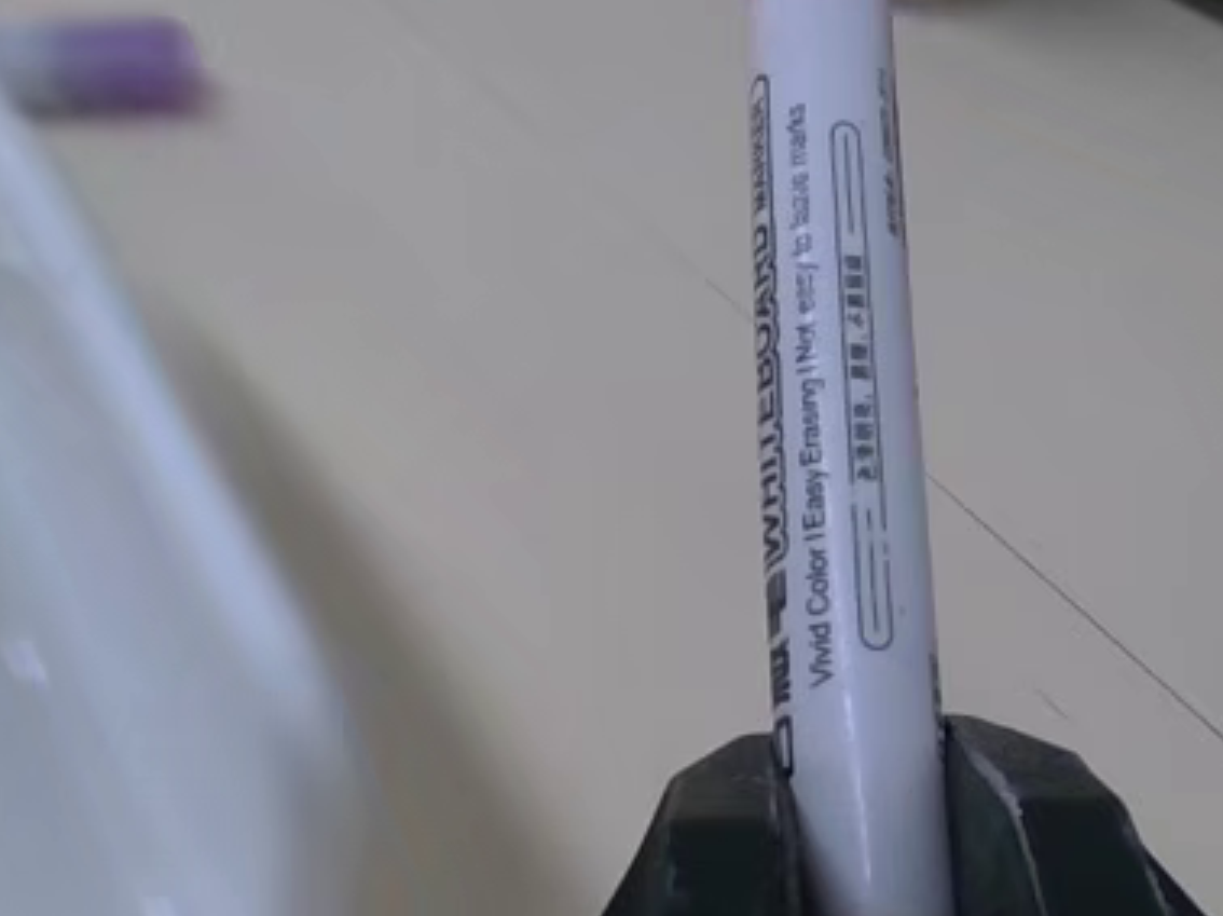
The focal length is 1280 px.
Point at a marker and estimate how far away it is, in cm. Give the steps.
Pixel: (839, 428)
Endpoints: (771, 662), (932, 650)
Apparent span = √((932 − 771)² + (662 − 650)²) = 161 px
Actual span ≈ 1.2 cm
Distance = focal length × actual span / apparent span = 1280 × 1.2 / 161 = 9.5 cm
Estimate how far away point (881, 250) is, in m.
0.105
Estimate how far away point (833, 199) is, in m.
0.105
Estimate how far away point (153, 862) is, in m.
0.226
